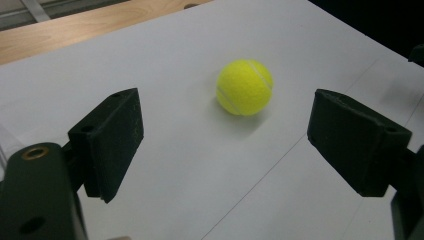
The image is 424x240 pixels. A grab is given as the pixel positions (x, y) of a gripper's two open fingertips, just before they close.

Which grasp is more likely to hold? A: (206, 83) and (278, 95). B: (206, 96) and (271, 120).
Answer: A

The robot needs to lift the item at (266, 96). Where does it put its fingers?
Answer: [[209, 77], [277, 105]]

